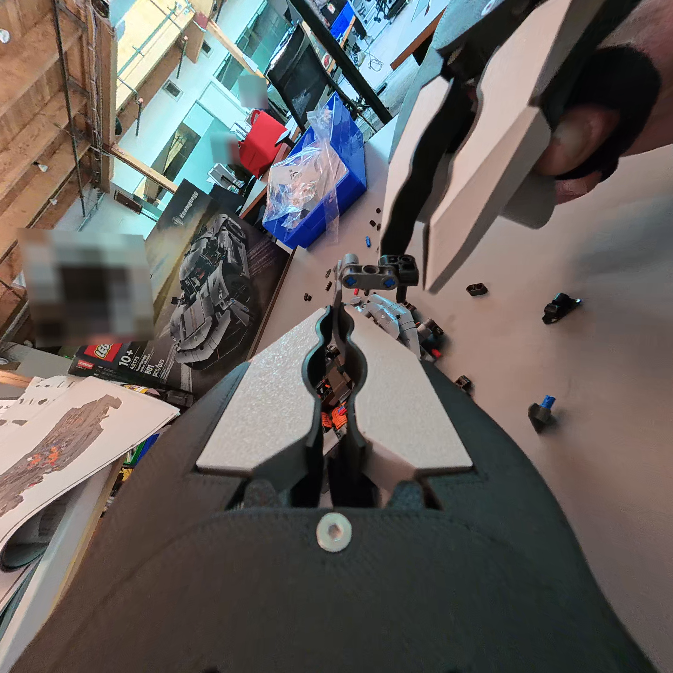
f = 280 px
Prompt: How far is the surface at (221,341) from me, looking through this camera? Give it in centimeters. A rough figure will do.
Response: Around 59 cm.

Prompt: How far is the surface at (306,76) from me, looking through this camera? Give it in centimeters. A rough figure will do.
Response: Around 196 cm.

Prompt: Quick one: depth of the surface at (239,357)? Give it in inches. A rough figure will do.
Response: Around 24 in.

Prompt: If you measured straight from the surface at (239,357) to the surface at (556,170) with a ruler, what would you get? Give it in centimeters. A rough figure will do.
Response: Around 59 cm.

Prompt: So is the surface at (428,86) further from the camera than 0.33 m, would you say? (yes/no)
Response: No.

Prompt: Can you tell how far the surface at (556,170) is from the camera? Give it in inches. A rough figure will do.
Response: Around 4 in.

